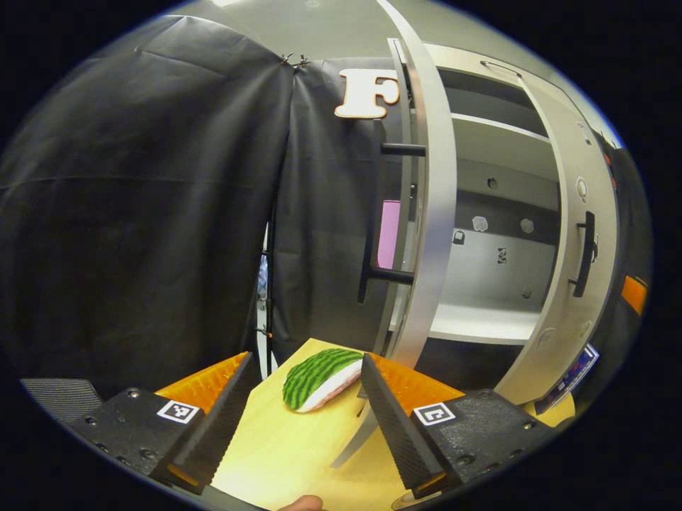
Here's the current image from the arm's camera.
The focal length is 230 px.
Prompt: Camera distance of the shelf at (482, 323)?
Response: 38.0 centimetres.

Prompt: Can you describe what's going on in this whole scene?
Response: A gripper with black and orange jaws reaches over a light wooden surface towards a green striped item that looks like a watermelon slice. On the right is a pale cabinet with black handles, its door open to show mostly bare shelves. Black sheeting hangs across the left and the middle, with a white letter mounted near the top.

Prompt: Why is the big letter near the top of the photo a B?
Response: It's actually an F.

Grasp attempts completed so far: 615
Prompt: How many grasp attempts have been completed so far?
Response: So far, 615 grasp attempts have been completed.

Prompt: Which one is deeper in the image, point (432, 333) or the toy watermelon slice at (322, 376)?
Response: The toy watermelon slice at (322, 376).

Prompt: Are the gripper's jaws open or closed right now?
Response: They're open.

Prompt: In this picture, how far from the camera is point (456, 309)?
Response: 45.9 centimetres.

